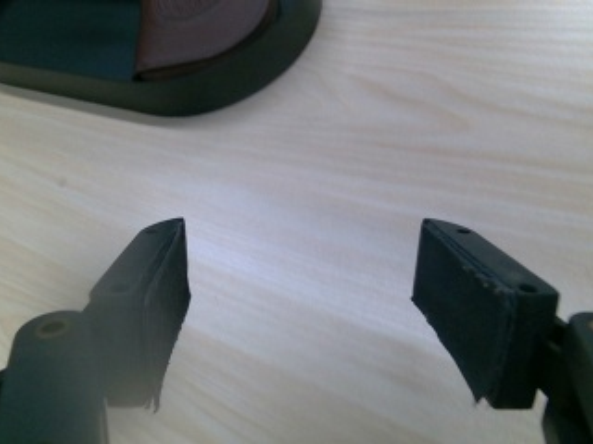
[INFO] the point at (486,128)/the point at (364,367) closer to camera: the point at (364,367)
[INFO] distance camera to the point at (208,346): 17.3 cm
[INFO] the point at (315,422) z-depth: 15.4 cm
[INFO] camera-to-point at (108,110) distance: 24.5 cm
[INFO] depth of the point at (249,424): 15.8 cm
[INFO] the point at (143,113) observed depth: 23.7 cm
